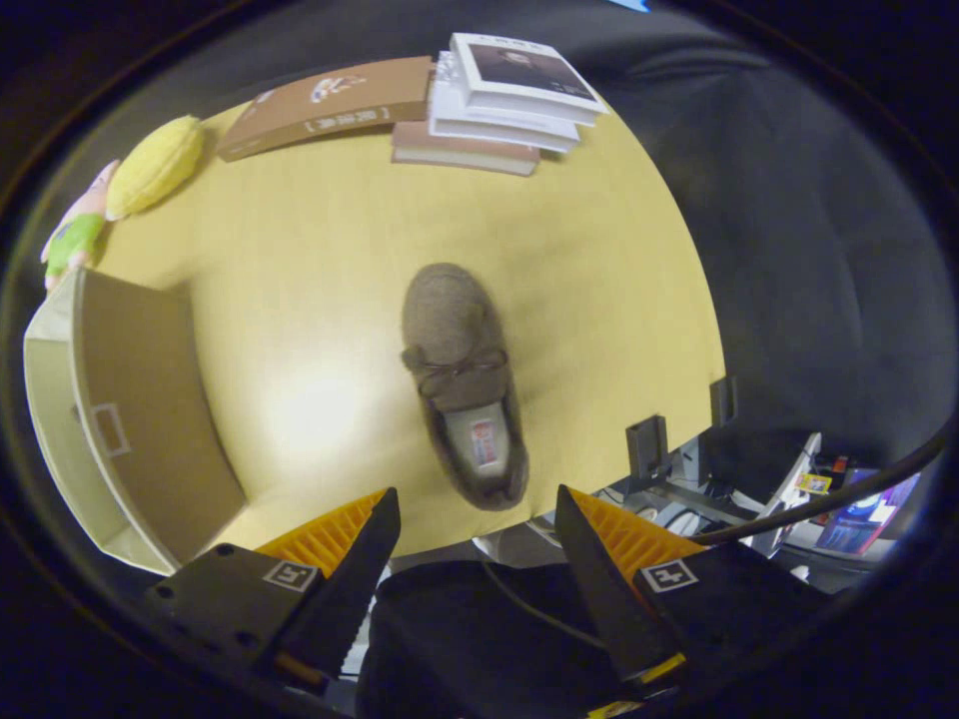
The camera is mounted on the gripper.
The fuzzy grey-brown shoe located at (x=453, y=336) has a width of 7.1 cm.
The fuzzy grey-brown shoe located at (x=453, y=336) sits 24.5 cm from the camera.
